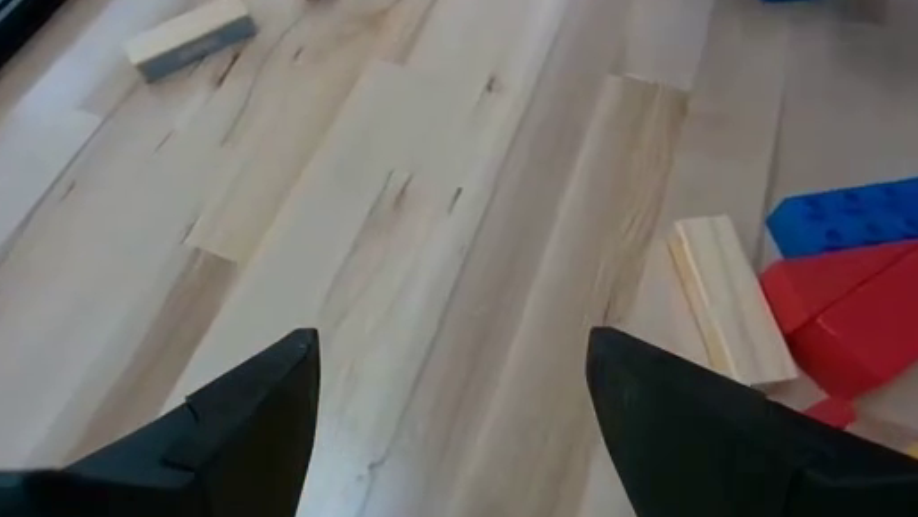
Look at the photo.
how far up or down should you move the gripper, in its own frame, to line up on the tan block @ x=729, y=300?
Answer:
down 4.2 centimetres
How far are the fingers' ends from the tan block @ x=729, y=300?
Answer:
17.9 centimetres
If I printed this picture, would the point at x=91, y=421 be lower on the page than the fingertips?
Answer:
yes
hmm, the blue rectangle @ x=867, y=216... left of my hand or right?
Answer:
right
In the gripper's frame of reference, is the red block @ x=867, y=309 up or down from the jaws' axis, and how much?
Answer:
down 3.6 centimetres
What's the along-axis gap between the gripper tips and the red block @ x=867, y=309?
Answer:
9.8 centimetres
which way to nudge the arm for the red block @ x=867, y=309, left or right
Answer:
right
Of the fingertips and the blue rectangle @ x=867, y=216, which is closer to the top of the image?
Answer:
the blue rectangle @ x=867, y=216
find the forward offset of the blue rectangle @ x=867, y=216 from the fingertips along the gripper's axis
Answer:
13.4 centimetres
